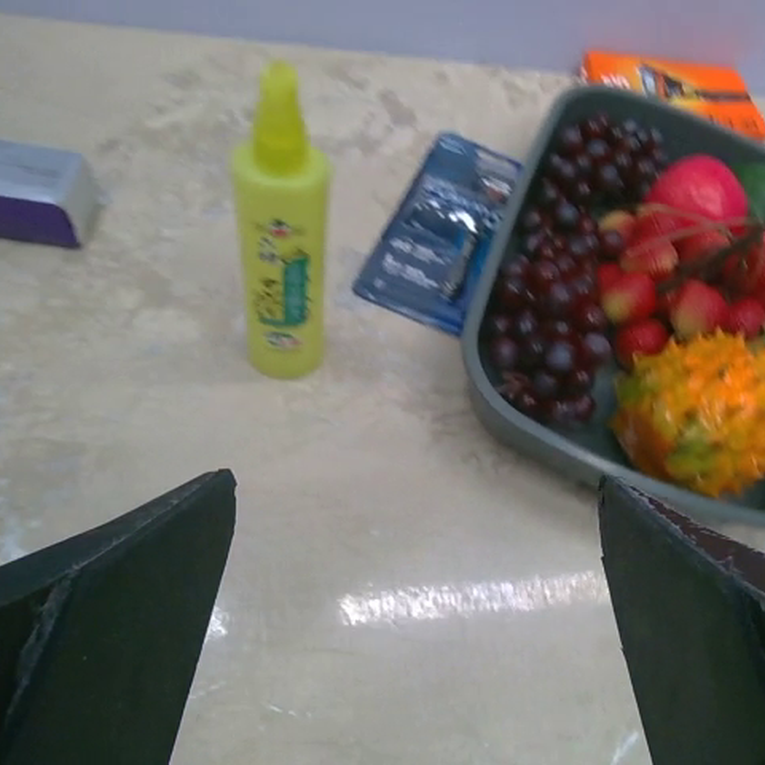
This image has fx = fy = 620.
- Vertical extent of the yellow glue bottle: 20.5 cm
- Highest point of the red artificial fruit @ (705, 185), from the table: 7.8 cm
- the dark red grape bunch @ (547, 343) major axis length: 11.9 cm
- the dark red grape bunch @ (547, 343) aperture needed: 7.6 cm
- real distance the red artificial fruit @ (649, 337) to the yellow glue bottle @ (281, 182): 27.6 cm
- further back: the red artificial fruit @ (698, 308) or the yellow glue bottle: The red artificial fruit
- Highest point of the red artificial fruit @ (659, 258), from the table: 7.0 cm
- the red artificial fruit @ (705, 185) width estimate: 6.5 cm
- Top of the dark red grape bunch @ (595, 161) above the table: 5.8 cm
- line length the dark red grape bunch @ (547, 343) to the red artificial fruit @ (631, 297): 7.7 cm
